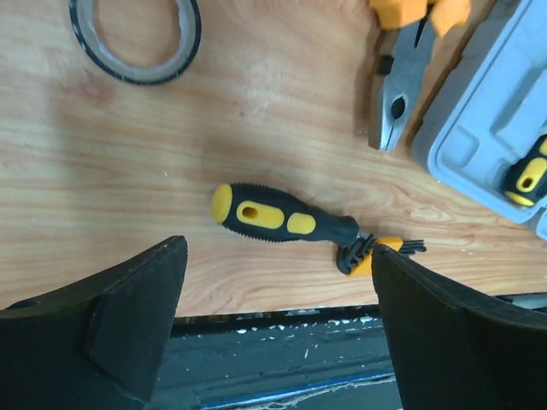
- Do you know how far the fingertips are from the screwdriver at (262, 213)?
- 17 millimeters.
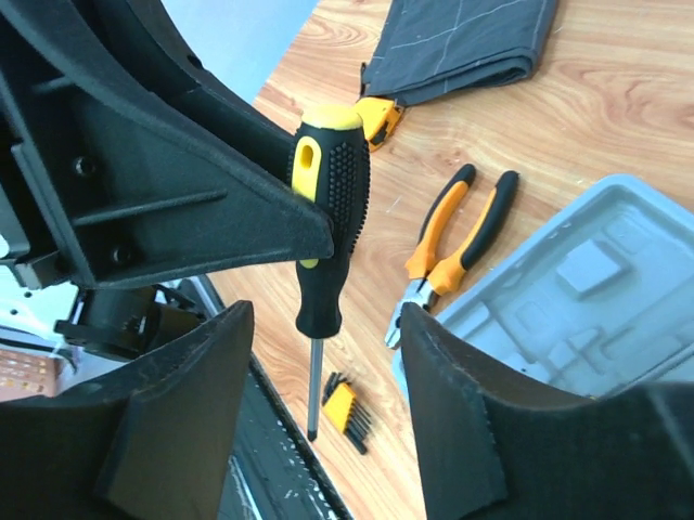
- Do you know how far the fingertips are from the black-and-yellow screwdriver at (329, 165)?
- 55 millimeters.
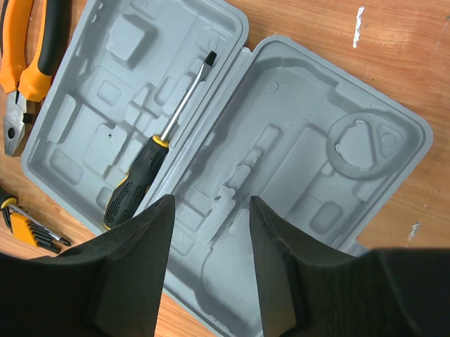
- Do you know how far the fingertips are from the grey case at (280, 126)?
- 81 millimeters.
